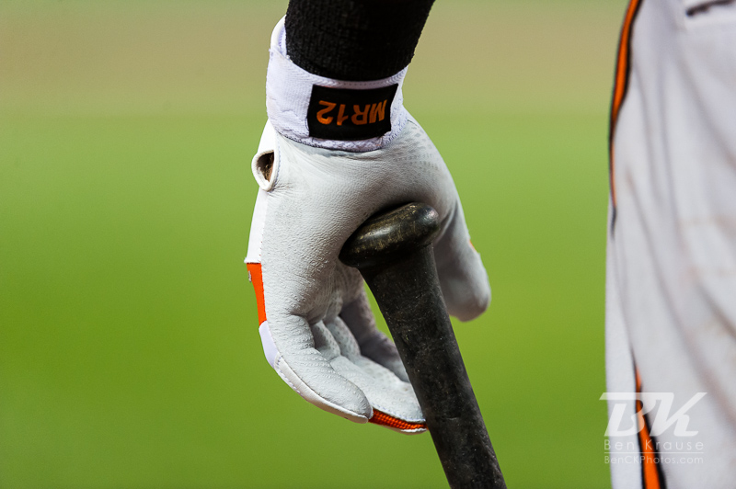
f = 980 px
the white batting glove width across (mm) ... 107
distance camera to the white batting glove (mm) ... 469
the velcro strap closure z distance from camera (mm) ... 454
